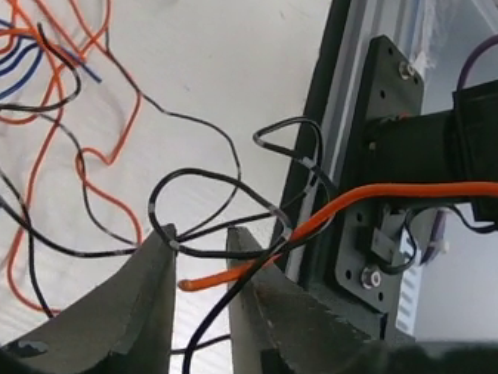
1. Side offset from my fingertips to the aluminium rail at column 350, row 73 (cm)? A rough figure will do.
11 to the right
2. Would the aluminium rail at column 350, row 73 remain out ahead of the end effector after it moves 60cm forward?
Nope.
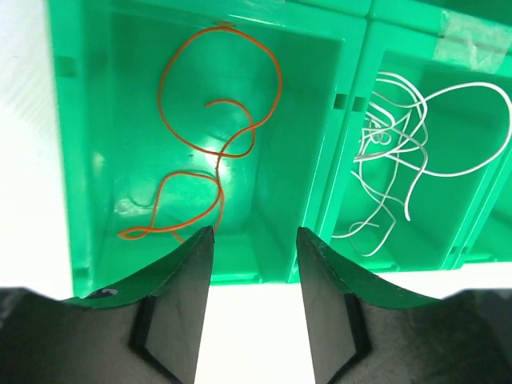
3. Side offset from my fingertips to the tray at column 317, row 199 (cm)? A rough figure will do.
3 to the right
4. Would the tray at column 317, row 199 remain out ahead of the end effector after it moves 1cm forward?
Yep.
